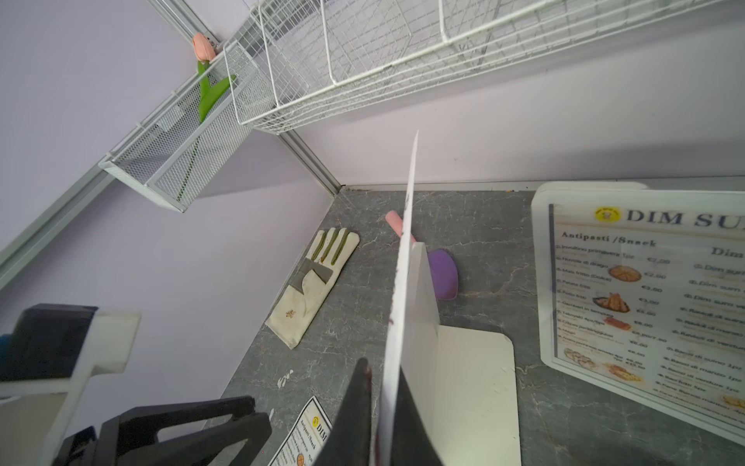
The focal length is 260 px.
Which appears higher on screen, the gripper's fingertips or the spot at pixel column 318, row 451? the gripper's fingertips
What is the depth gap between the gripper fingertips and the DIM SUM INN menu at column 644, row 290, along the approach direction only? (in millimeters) approximately 82 mm
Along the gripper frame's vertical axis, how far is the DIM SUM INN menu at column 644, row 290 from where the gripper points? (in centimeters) down: 3.0 cm
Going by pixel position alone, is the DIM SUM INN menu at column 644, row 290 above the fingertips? yes
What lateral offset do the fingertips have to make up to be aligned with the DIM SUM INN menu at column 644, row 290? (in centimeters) right: 18.6 cm
